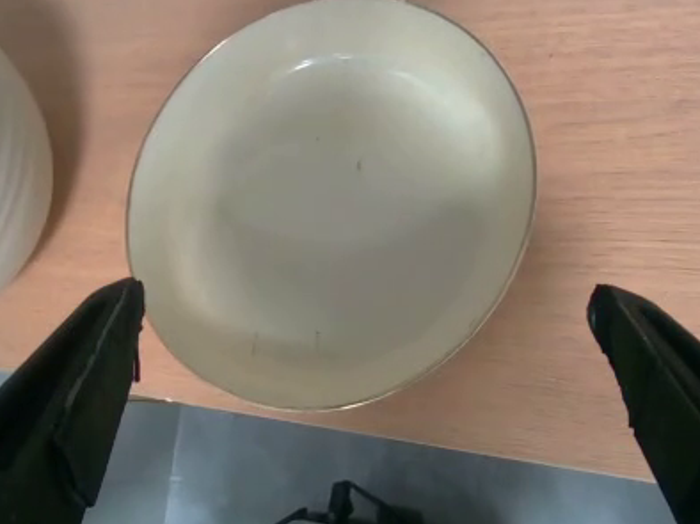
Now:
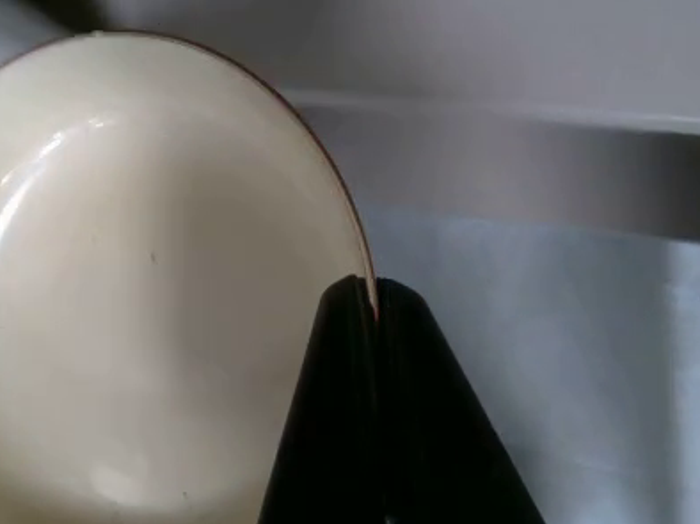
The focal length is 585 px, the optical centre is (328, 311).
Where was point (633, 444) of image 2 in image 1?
out of view
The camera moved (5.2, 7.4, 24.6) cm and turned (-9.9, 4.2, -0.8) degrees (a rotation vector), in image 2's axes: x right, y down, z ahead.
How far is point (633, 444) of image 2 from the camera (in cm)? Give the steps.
In image 1: out of view, so can't triangulate
Estimated depth ≈ 62.8 cm
